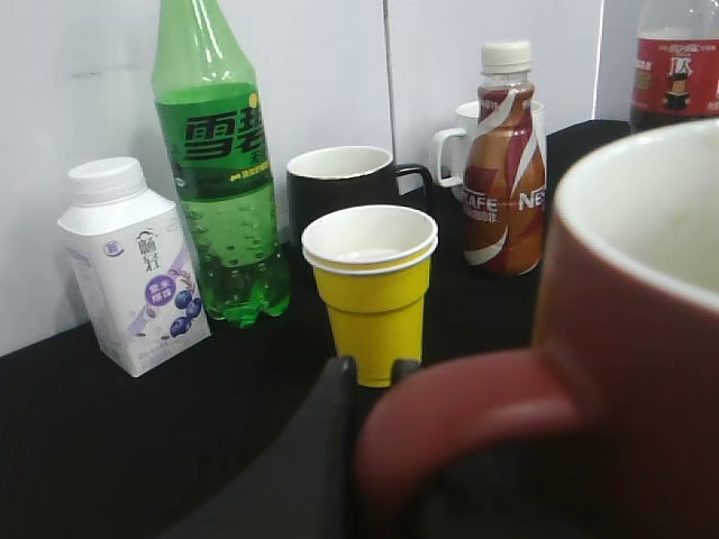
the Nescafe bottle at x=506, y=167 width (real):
4.9cm.
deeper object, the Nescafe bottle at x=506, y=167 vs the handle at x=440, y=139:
The handle.
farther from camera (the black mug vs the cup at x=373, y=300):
The black mug.
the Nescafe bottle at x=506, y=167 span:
15.5cm.
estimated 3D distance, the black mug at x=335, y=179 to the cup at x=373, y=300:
12.2cm.
